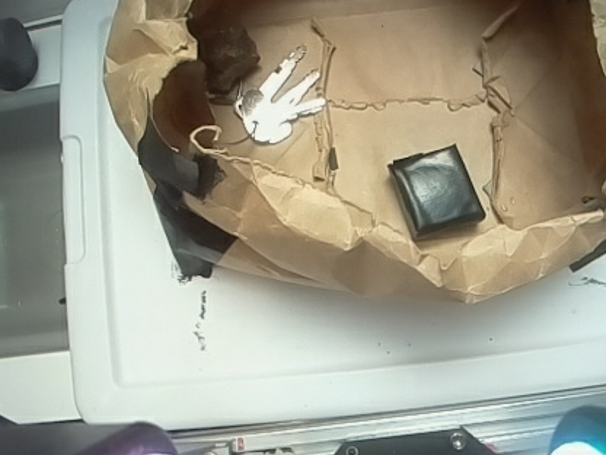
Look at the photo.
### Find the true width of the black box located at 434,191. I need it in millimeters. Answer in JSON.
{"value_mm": 42}

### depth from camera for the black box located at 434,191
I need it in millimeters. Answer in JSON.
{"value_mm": 276}

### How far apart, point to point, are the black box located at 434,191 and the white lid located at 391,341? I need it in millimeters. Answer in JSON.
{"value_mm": 92}

